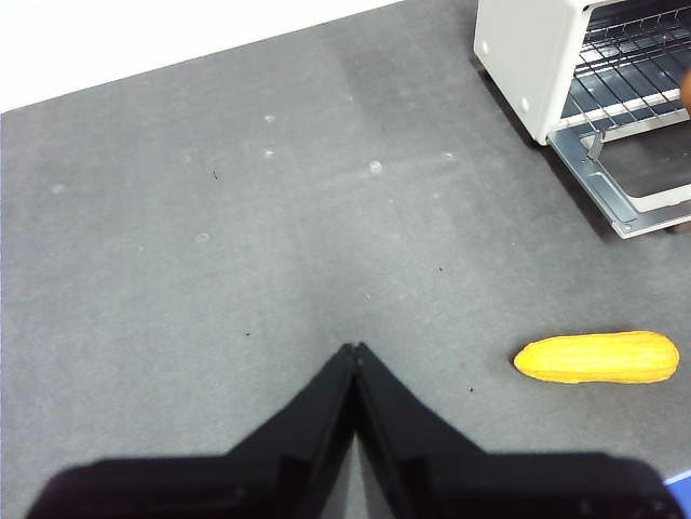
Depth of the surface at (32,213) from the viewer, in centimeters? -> approx. 64.7 cm
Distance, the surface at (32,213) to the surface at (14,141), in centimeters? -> approx. 17.1 cm
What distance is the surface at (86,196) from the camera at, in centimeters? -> approx. 65.3 cm
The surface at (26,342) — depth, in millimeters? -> approx. 537 mm
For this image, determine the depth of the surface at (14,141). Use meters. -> approx. 0.736 m
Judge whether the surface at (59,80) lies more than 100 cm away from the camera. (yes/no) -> no
